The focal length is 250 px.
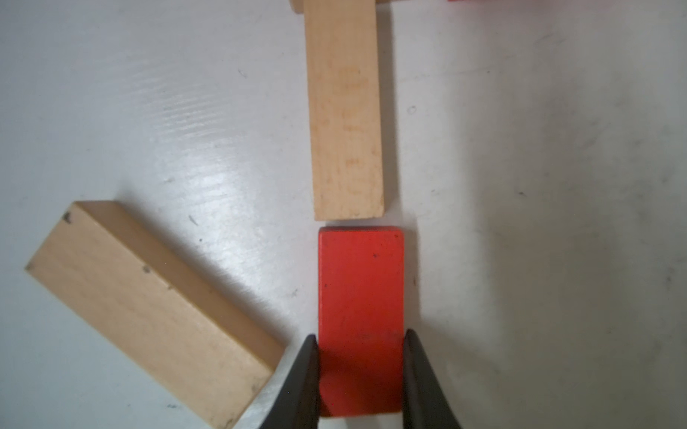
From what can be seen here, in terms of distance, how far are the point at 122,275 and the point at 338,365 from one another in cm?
7.9

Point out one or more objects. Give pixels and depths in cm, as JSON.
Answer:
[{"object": "red block", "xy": [360, 283], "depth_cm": 8.6}, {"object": "beige plank", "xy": [345, 103], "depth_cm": 8.5}]

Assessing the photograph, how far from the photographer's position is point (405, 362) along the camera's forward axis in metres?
0.082

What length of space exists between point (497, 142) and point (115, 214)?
0.479ft

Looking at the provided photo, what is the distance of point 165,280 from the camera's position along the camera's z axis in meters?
0.088

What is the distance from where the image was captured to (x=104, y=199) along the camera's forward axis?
9.8 cm

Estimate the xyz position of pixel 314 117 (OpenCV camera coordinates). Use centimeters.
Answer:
(-1.0, -3.1, 8.5)

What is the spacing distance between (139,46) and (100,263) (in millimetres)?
75

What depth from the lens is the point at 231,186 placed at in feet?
0.320

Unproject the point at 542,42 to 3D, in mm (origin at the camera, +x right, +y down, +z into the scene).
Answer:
(79, -64, 96)

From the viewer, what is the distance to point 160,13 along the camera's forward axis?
0.095 meters

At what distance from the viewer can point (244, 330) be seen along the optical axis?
0.096 meters

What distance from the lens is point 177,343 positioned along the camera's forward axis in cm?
9.0

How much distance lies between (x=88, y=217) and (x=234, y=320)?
0.190 feet

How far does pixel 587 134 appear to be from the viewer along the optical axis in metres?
0.098
